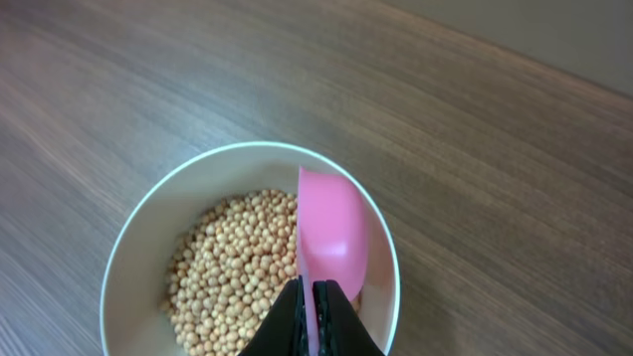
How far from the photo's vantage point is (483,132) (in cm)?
31.2

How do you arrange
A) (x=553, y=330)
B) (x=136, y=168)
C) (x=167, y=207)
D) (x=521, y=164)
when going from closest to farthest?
(x=167, y=207) < (x=553, y=330) < (x=521, y=164) < (x=136, y=168)

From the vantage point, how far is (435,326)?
251 mm

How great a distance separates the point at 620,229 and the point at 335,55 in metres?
0.309

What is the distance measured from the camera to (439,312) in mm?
254

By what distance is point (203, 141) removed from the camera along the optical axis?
33.5 centimetres

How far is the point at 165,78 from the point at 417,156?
0.297 metres

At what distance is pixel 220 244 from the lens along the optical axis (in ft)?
0.729

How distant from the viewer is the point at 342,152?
31.6 cm

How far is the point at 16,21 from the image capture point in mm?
437

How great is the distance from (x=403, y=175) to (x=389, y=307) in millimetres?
154

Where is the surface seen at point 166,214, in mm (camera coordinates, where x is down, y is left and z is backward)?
(24, 101, -215)

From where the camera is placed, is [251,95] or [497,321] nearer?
[497,321]

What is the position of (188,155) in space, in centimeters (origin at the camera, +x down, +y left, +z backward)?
(-2.3, 13.2, -33.0)

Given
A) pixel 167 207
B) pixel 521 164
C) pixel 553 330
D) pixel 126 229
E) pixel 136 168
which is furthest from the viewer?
pixel 136 168

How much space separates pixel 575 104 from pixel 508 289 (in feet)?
0.651

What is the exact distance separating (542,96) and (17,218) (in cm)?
54.1

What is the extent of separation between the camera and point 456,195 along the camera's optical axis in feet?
0.952

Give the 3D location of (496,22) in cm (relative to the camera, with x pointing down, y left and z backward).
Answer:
(-17.3, -19.9, -35.7)

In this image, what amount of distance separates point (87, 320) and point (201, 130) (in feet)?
0.659

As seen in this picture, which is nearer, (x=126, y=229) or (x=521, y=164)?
(x=126, y=229)

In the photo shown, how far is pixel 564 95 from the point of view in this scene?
320mm

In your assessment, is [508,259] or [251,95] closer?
[508,259]
